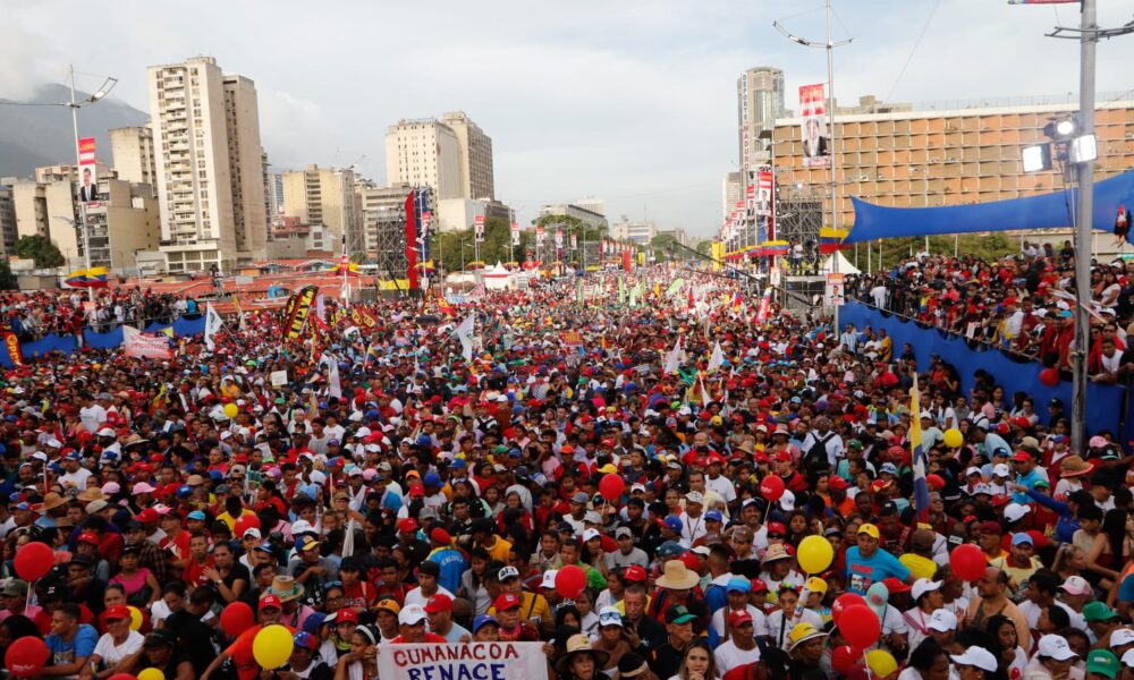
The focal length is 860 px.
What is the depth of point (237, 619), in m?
5.36
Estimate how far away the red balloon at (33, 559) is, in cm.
602.7
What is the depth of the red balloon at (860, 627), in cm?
441.8
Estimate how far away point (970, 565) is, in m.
5.12
